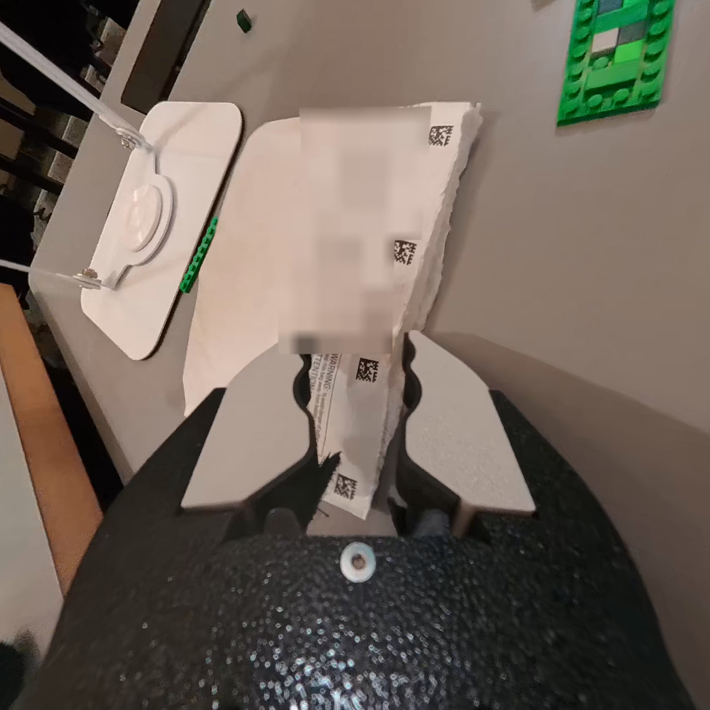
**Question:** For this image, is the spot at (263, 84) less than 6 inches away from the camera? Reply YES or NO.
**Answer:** NO

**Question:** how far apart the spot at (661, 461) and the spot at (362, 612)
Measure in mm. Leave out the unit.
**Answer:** 116

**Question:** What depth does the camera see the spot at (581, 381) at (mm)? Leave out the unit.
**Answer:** 113

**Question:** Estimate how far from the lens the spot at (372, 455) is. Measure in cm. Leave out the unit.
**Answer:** 13.0

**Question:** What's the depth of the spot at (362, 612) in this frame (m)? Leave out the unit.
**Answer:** 0.044

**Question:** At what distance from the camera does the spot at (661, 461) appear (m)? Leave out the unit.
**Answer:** 0.100

